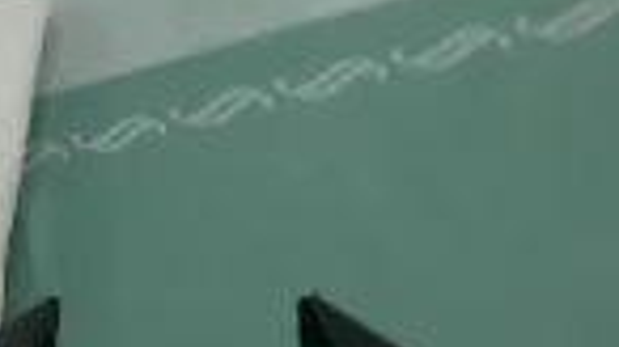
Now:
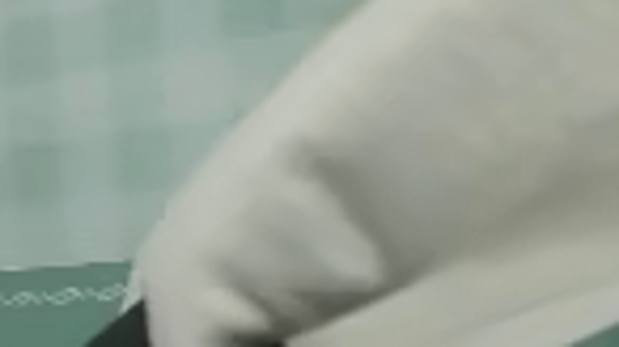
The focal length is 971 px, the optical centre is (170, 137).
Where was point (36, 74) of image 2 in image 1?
out of view
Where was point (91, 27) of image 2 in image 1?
out of view
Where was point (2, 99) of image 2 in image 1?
out of view
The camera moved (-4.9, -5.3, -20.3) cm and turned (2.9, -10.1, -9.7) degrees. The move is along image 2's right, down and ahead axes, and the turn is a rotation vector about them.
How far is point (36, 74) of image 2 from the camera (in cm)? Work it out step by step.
Match in image 1: out of view, so can't triangulate
Estimated depth ≈ 61.6 cm
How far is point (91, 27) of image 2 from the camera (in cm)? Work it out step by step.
Match in image 1: out of view, so can't triangulate
Estimated depth ≈ 59.7 cm
